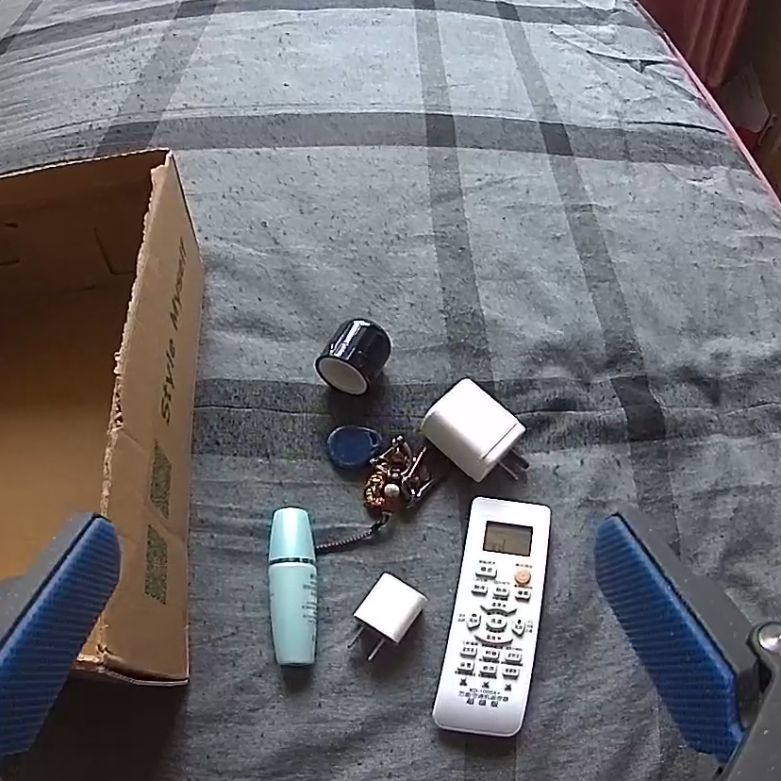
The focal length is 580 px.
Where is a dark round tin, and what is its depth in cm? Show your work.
Pixel: (354, 355)
Endpoints: (332, 389), (378, 325)
Size in the image = √((378 - 332)² + (389 - 325)²) = 79 px
Real size ≈ 4.9 cm
Distance = focal length × real size / size in the image = 580 × 4.9 / 79 = 36.0 cm
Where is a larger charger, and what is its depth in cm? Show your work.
Pixel: (472, 430)
Endpoints: (438, 400), (509, 463)
Size in the image = √((509 - 438)² + (463 - 400)²) = 95 px
Real size ≈ 5.7 cm
Distance = focal length × real size / size in the image = 580 × 5.7 / 95 = 34.8 cm
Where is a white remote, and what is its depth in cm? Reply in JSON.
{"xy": [495, 614], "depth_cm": 28.1}
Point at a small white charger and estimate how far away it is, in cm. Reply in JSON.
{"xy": [389, 609], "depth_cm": 27.7}
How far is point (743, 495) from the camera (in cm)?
31.5
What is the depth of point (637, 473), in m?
0.333
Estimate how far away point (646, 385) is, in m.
0.370
